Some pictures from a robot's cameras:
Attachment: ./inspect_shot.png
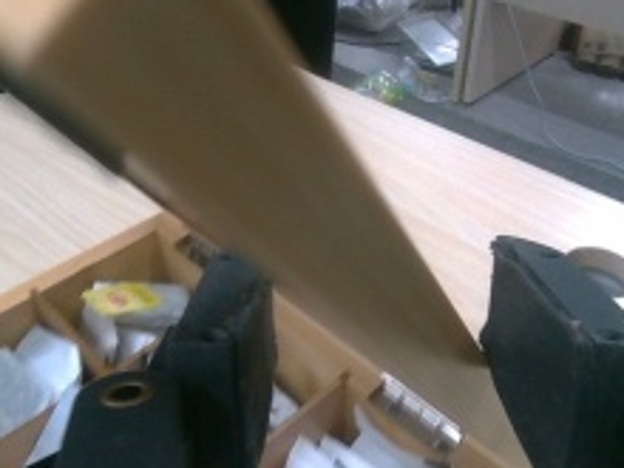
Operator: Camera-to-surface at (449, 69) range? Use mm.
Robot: 1979
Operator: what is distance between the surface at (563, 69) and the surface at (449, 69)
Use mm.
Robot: 422
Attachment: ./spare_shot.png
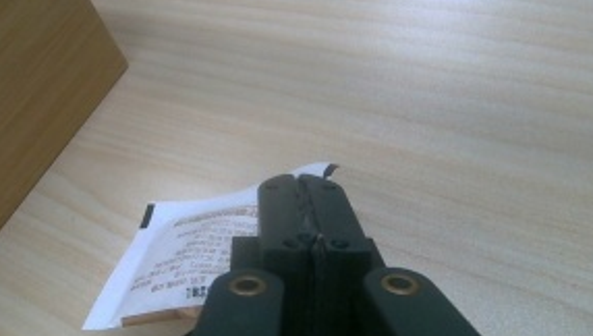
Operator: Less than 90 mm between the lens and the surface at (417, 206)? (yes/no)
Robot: no
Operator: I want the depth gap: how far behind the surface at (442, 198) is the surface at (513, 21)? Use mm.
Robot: 35
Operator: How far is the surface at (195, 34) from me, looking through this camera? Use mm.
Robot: 197
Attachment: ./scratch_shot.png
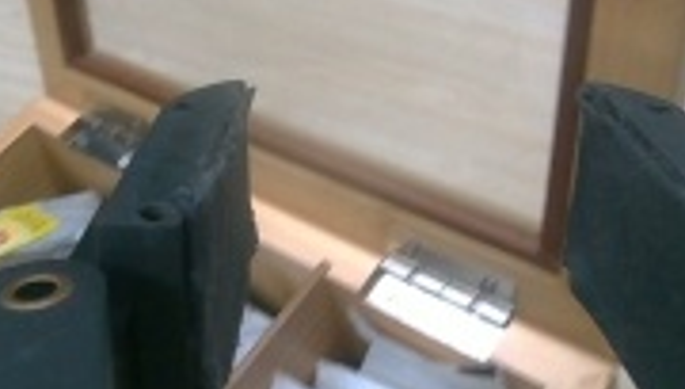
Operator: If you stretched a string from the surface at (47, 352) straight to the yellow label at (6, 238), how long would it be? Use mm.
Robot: 229
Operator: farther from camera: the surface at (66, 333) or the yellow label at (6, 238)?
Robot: yellow label at (6, 238)
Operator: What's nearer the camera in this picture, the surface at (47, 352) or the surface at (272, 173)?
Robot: surface at (47, 352)
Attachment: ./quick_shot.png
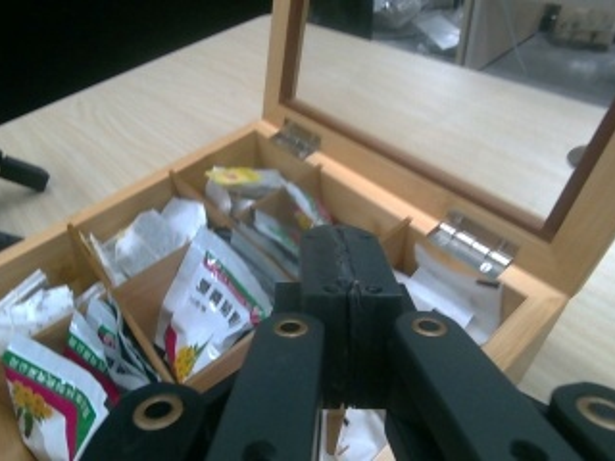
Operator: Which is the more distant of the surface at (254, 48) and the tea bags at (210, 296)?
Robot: surface at (254, 48)
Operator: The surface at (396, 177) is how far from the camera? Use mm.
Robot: 232
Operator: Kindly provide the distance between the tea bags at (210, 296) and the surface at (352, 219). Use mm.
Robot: 97
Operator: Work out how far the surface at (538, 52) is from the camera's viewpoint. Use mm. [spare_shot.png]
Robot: 166
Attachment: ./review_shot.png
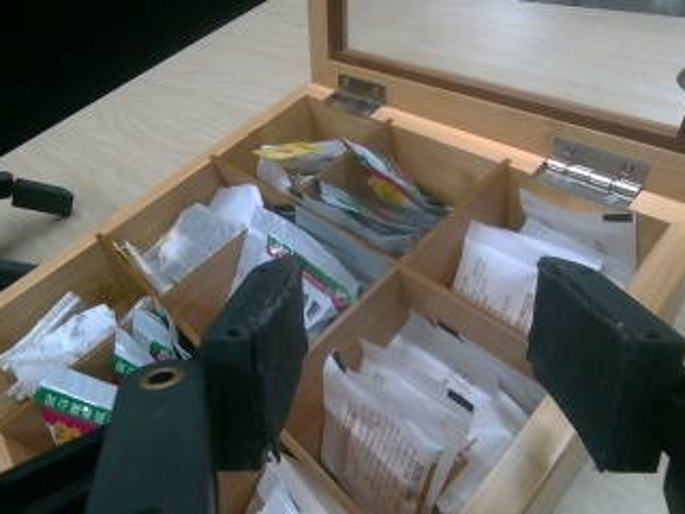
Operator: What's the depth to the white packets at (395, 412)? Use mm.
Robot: 144
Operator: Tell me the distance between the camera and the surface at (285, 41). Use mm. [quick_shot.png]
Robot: 270
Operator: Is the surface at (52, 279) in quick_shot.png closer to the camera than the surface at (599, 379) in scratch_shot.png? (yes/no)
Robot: no
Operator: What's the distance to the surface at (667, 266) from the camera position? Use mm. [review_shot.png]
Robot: 142
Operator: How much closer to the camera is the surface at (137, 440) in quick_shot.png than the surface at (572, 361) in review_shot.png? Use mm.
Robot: 31
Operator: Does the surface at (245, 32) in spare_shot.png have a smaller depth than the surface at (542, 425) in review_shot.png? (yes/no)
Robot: no
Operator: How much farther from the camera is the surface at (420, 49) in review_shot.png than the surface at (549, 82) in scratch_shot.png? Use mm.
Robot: 47
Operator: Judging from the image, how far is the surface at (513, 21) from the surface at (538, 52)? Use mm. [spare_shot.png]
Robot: 17
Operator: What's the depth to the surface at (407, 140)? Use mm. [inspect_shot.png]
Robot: 533
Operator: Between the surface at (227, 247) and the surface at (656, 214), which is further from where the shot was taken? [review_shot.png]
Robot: surface at (227, 247)
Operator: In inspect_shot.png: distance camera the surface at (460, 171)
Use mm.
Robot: 498
